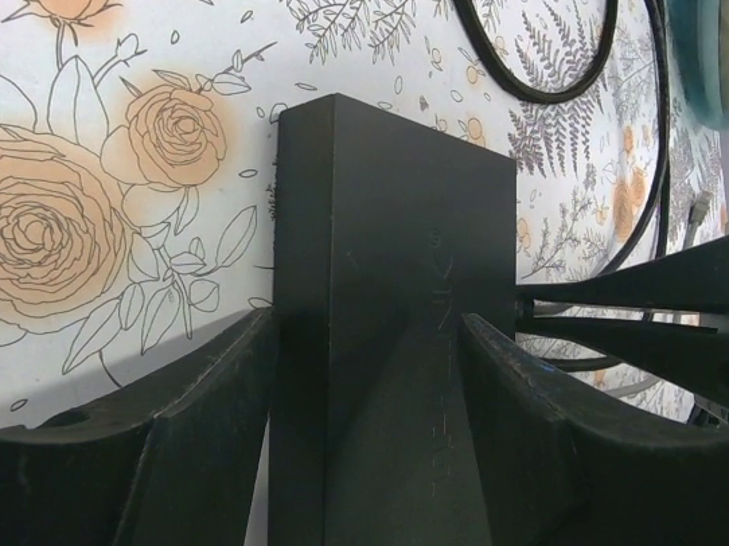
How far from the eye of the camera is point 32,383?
4.41 inches

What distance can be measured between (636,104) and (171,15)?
0.379 m

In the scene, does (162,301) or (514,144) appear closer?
(162,301)

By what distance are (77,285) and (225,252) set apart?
0.126 ft

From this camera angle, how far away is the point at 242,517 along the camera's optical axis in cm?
11.4

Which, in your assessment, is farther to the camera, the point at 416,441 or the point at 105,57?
the point at 416,441

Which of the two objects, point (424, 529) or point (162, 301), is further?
point (424, 529)

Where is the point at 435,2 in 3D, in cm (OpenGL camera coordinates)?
(2.9, 11.2, -21.4)

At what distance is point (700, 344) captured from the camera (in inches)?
6.25

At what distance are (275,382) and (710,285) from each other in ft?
0.435

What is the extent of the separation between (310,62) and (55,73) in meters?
0.076

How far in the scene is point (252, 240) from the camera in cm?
15.1

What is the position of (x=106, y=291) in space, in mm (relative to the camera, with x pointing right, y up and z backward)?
(-60, -4, -122)

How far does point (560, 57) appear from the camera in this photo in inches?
11.81

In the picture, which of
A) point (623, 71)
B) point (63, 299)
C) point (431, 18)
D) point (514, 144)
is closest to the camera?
point (63, 299)

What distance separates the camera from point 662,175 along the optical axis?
42.9 cm

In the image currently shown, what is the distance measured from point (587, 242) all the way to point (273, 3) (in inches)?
9.61

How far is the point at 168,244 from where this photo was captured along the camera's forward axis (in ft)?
0.437

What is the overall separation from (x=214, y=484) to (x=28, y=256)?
0.063 metres

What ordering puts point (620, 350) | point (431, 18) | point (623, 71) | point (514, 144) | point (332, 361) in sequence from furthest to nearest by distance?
point (623, 71) > point (514, 144) > point (431, 18) > point (620, 350) > point (332, 361)

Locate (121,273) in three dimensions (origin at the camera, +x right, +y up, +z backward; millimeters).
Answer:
(-57, 0, -125)

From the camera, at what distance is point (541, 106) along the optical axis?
282mm

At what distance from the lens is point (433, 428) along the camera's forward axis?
0.551ft
